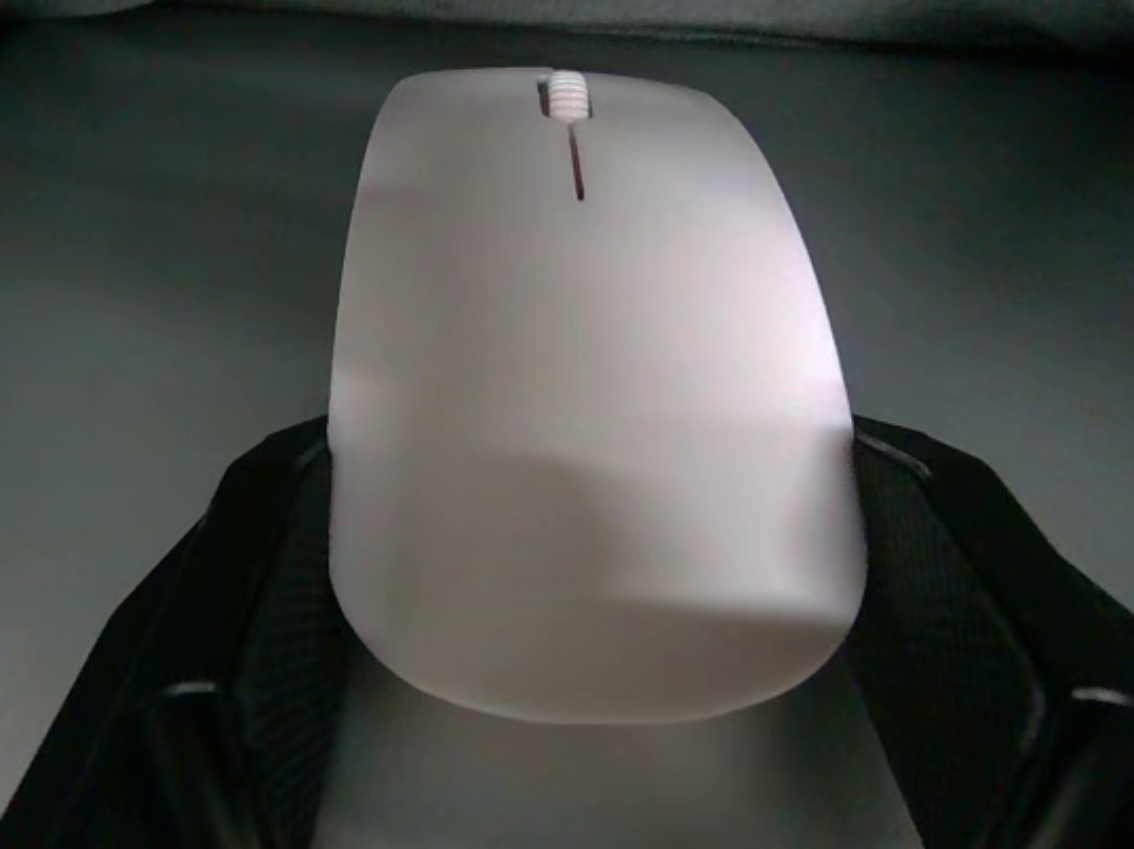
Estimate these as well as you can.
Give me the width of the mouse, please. 0.057 meters wide.
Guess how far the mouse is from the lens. 0.079 meters, roughly.
